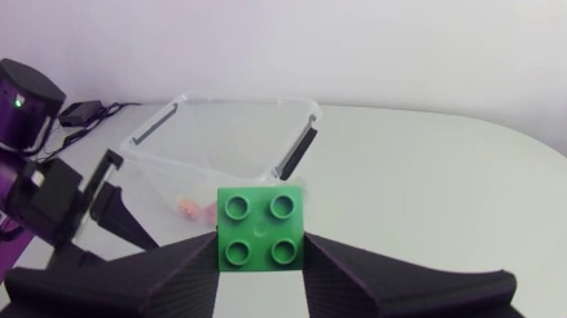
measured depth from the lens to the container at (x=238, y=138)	0.540 metres.
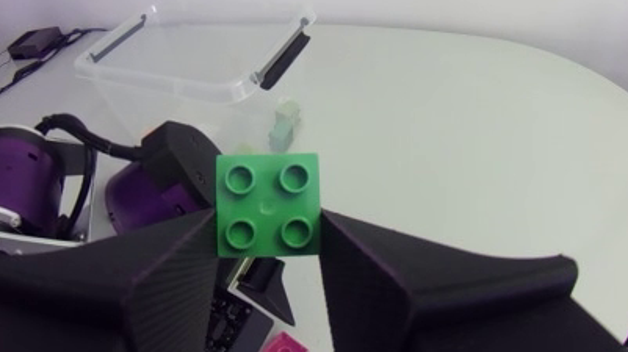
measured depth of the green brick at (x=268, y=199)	0.110 metres.
